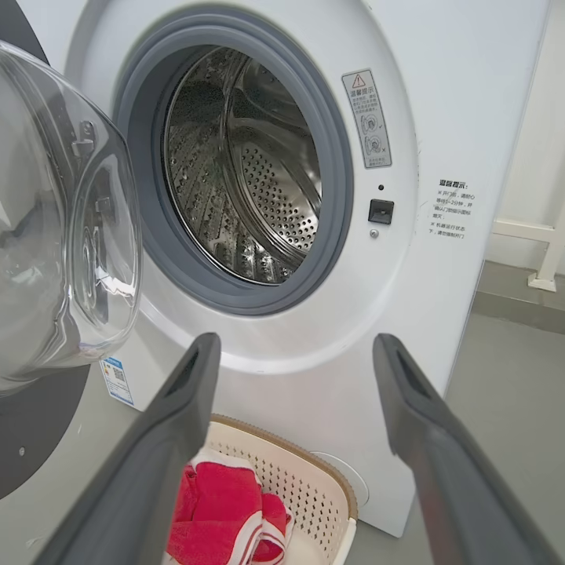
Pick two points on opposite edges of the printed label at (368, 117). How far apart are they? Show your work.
Physical size ≈ 8.2 cm
Opposite edges: (356, 72), (381, 166)
Size in pixels = √((381 − 356)² + (166 − 72)²) = 97 px
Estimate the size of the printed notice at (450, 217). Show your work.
Physical size ≈ 4.8 cm
Opposite edges: (446, 238), (458, 181)
Size in pixels = √((458 − 446)² + (238 − 181)²) = 58 px
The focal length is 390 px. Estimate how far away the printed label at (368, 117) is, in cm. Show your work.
Distance from the camera = focal length × physical size ÷ size in pixels = 390 × 8.2 ÷ 97 = 33.0 cm
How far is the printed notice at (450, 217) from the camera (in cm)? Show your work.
Distance from the camera = focal length × physical size ÷ size in pixels = 390 × 4.8 ÷ 58 = 32.3 cm
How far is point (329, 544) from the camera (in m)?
0.480
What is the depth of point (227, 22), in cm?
35.6
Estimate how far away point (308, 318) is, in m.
0.457
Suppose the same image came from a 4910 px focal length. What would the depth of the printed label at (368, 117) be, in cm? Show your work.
Distance from the camera = focal length × physical size ÷ size in pixels = 4910 × 8.2 ÷ 97 = 415.1 cm
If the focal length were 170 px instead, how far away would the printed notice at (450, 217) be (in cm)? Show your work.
Distance from the camera = focal length × physical size ÷ size in pixels = 170 × 4.8 ÷ 58 = 14.1 cm
